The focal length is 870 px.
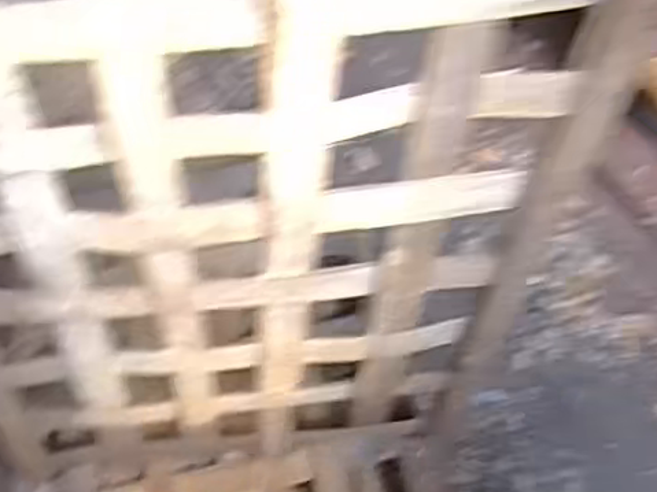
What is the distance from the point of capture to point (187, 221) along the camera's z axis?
421 mm

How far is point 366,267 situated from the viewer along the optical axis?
0.494m

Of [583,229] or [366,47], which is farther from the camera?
[583,229]

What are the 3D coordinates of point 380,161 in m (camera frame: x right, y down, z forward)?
(0.023, -0.040, 0.412)

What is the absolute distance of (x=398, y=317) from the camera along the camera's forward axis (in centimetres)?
53.6

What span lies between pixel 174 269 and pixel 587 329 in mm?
461

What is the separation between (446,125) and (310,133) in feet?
0.205

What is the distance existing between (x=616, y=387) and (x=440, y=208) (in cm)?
41.0

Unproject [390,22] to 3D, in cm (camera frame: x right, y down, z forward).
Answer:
(2.3, -8.6, 33.4)

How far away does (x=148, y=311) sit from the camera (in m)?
0.492

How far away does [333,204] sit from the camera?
43.2cm

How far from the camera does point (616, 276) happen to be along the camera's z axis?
0.815m

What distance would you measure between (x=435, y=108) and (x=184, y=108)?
0.111 meters

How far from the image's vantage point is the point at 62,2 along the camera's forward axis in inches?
12.05

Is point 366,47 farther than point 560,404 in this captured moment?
No

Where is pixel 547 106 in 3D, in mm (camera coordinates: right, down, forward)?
(95, -63, 399)

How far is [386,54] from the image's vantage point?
35.4cm

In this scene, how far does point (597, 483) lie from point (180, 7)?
1.948 feet

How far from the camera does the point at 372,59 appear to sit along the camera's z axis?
0.354m

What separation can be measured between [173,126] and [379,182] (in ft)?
0.357
